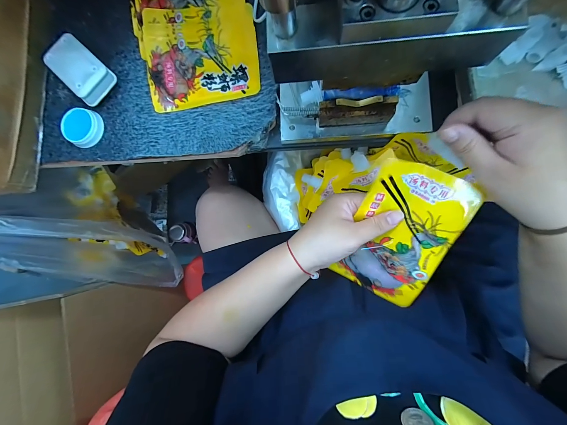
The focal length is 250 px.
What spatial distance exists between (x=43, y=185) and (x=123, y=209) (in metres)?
0.200

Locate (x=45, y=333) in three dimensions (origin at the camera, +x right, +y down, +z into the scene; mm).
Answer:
(-747, 381, 777)

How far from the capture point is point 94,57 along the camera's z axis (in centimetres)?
38.8

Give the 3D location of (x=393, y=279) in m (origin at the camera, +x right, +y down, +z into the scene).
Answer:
(0.140, 0.086, 0.317)

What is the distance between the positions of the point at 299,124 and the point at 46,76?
0.435 metres

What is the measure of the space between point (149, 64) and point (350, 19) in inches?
13.68

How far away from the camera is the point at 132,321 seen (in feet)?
2.294

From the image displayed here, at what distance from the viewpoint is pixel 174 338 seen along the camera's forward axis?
32.2cm

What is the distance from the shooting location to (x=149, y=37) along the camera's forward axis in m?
0.391

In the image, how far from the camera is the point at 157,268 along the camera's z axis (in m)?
0.732

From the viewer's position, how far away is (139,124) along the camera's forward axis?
1.312ft

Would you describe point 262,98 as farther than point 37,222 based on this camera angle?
No

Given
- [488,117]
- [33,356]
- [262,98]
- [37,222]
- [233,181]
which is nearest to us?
[488,117]

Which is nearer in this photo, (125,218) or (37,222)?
(37,222)

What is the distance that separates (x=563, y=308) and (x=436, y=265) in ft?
0.391

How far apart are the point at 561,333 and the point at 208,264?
1.683ft

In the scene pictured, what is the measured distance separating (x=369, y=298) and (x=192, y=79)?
420 millimetres

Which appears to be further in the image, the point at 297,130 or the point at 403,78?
the point at 297,130

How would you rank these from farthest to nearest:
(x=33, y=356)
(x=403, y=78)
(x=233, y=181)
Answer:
(x=33, y=356) → (x=233, y=181) → (x=403, y=78)

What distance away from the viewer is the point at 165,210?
1.070 meters

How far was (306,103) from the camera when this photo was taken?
0.369 meters

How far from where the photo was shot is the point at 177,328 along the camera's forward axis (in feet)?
1.079

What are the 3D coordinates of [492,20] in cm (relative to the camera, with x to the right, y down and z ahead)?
(16.6, -15.2, 19.6)
